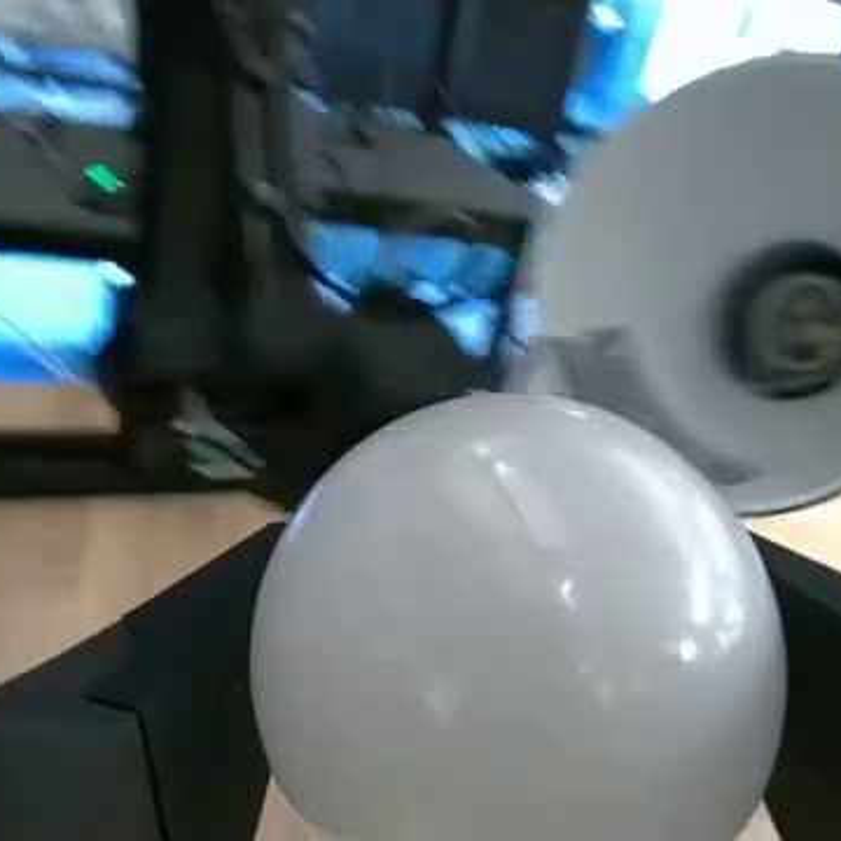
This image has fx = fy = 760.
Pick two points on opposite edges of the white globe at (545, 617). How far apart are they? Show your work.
Actual size ≈ 5.4 cm
Edge pixels: (255, 617), (776, 617)
Apparent size = 776 - 255 = 521 px
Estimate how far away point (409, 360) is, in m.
0.339
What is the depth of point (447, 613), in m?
0.071
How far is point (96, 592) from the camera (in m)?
0.496
